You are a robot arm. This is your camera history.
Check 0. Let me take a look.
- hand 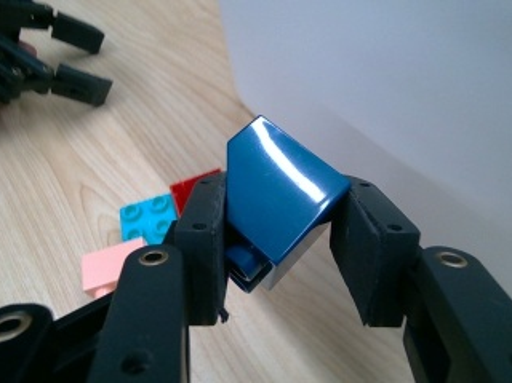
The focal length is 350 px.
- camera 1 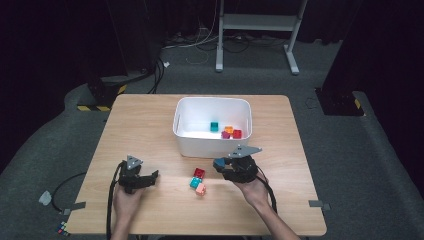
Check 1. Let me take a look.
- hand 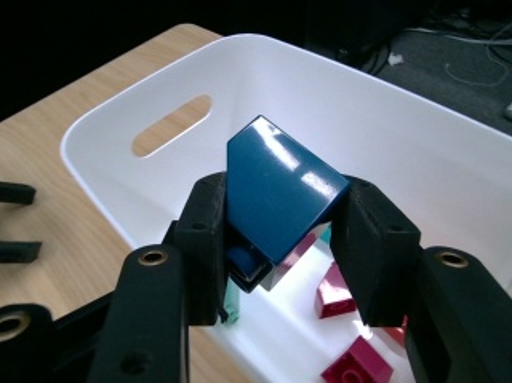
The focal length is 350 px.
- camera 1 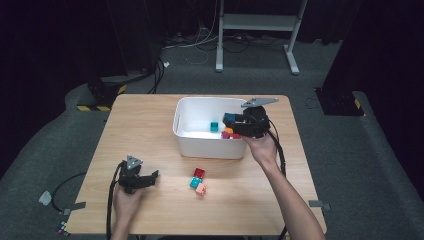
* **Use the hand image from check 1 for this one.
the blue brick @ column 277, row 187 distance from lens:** 9.4cm
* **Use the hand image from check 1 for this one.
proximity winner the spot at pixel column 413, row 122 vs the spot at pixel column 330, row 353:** the spot at pixel column 413, row 122
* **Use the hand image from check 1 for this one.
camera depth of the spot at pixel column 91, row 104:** 49.2cm
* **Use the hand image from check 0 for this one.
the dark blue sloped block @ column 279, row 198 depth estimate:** 9.3cm
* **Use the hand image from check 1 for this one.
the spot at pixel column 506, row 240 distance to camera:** 21.5cm
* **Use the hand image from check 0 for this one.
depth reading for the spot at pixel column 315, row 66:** 15.5cm
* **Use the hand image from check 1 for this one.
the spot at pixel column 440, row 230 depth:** 25.9cm
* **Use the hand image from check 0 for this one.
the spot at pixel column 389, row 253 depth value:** 7.4cm
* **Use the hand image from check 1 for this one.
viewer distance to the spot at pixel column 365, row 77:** 23.3cm
